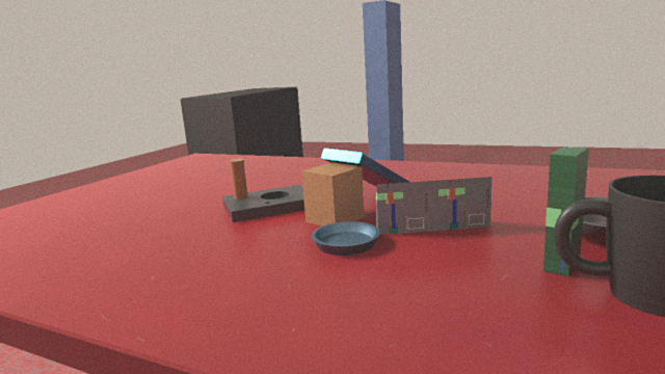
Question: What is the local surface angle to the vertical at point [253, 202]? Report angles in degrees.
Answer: 88

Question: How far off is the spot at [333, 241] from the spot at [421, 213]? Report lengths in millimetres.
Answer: 89

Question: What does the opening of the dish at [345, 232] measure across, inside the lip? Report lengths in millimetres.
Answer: 57

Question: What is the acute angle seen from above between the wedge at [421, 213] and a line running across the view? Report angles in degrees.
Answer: 2

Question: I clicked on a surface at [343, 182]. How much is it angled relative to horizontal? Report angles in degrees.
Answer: 90

